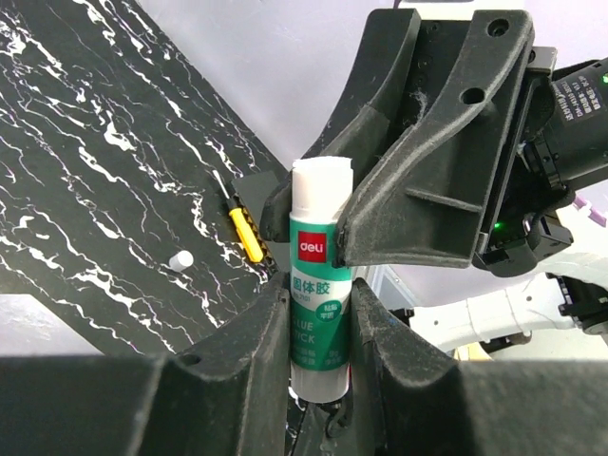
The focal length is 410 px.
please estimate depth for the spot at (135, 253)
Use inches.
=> 18.9 in.
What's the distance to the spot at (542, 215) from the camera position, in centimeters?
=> 26.2 cm.
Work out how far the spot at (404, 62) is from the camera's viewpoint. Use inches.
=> 6.5 in.
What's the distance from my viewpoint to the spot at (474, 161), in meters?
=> 0.157 m.
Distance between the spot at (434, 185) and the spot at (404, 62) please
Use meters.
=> 0.054 m.
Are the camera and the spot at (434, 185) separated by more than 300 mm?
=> No.
